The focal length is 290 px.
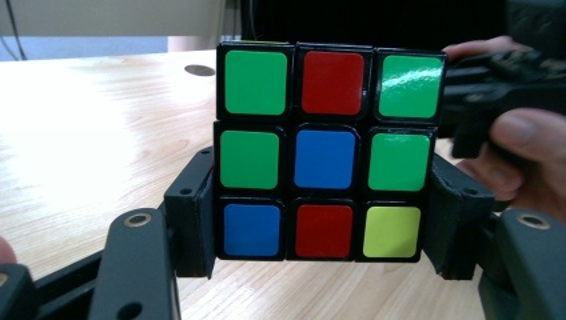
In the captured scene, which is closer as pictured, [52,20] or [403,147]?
[403,147]

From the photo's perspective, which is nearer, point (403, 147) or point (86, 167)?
point (403, 147)

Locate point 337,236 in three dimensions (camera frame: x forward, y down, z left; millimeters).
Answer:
(82, 22, -15)

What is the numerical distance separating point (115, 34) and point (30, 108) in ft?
4.505

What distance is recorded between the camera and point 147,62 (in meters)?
0.448

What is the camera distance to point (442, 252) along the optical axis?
74 mm

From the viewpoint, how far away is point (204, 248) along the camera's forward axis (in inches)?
2.94

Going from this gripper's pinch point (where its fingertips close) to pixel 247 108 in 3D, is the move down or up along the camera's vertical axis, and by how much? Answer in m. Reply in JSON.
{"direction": "up", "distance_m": 0.021}

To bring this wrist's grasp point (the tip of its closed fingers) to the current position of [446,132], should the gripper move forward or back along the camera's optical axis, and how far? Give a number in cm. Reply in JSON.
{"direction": "forward", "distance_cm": 7.2}

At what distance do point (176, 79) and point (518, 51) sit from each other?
38.7 centimetres

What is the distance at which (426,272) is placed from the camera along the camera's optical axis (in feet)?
0.754

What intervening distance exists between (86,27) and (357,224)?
164.6cm

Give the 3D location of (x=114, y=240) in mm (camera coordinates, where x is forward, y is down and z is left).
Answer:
(61, 17, 36)

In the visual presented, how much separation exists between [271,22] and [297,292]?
133.2 centimetres

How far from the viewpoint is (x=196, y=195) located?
0.237 ft

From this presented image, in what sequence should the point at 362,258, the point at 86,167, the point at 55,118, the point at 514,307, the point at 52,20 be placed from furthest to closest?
the point at 52,20
the point at 55,118
the point at 86,167
the point at 362,258
the point at 514,307

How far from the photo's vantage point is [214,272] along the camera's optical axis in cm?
19.1

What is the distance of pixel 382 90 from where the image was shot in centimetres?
7.5

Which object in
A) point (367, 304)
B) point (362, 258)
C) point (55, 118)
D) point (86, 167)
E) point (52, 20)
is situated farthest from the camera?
point (52, 20)

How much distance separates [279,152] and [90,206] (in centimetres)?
19.6

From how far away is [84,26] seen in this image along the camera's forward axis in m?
1.297

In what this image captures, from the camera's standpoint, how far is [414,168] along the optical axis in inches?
3.06

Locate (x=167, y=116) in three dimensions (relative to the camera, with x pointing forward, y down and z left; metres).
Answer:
(0.332, -0.050, 0.132)

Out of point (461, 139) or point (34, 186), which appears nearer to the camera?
point (461, 139)

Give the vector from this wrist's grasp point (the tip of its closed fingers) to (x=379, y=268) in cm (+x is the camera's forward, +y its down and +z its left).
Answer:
(10.9, 7.7, -6.5)

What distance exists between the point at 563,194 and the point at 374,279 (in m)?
0.125

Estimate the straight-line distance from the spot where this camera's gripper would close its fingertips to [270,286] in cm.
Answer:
11.1
